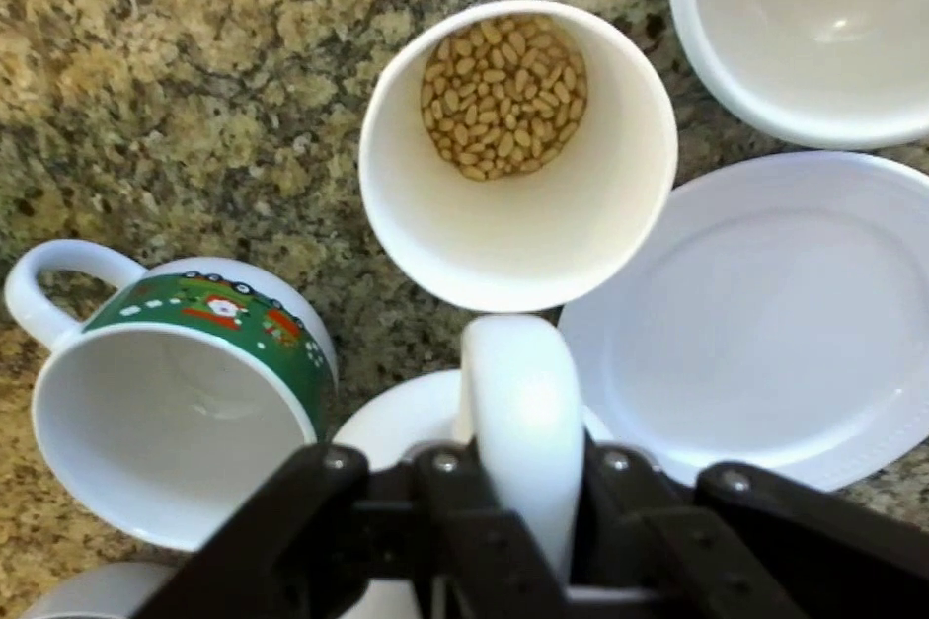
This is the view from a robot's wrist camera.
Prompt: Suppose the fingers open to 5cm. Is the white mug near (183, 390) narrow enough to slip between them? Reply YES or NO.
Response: NO

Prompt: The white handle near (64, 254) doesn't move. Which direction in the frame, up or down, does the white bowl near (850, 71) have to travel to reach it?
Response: Down

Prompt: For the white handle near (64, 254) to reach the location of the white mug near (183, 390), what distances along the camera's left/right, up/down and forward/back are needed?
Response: Right 3.6cm, down 6.1cm, forward 5.0cm

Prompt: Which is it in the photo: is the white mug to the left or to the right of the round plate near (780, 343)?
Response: Left

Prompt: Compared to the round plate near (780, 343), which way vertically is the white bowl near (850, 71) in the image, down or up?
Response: Up

